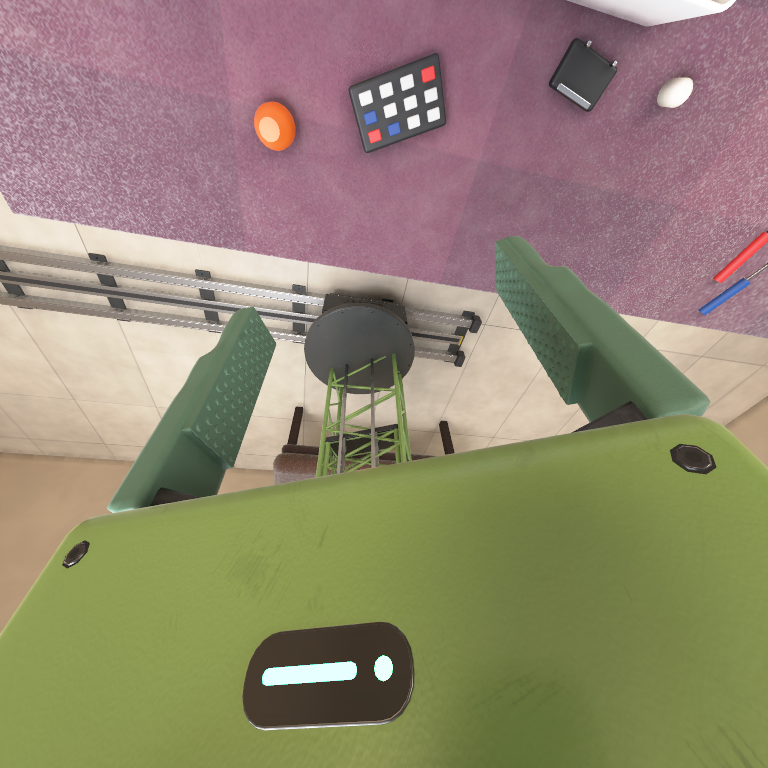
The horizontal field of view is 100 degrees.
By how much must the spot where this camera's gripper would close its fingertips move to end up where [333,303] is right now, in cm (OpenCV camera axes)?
(-21.1, -30.6, 121.8)

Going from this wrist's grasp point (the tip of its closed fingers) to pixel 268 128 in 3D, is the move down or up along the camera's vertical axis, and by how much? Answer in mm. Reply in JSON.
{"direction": "up", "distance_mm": 318}

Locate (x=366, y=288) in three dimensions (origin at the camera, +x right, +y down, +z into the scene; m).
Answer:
(-0.081, -0.445, 1.483)

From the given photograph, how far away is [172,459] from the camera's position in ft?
0.29

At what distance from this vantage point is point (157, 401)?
194.2cm

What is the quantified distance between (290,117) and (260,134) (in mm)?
54

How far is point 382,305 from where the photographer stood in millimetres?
1423

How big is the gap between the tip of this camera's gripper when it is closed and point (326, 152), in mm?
500

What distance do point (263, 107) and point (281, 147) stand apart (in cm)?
4.8

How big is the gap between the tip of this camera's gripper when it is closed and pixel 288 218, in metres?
0.53

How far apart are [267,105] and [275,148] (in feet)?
0.16

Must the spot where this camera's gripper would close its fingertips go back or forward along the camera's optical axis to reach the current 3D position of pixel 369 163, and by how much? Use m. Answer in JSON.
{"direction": "forward", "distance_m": 0.377}

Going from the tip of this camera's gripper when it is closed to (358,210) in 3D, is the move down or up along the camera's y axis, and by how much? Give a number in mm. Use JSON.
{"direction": "up", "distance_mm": 270}

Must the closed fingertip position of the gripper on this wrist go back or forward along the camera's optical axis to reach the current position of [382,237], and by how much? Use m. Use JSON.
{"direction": "forward", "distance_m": 0.458}

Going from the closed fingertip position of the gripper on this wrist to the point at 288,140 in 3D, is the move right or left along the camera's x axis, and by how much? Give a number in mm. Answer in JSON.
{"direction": "left", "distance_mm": 137}

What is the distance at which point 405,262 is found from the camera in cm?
63.3

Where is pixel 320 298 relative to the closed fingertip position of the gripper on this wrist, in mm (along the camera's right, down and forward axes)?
(-288, -356, 1325)

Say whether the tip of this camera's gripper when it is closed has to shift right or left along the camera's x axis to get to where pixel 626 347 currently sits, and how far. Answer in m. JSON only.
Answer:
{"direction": "right", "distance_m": 0.058}

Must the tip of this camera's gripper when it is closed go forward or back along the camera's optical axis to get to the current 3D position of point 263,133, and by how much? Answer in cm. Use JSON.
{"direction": "forward", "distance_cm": 30.7}

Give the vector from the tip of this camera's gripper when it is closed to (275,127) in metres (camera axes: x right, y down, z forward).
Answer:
(-0.147, -0.319, 0.302)
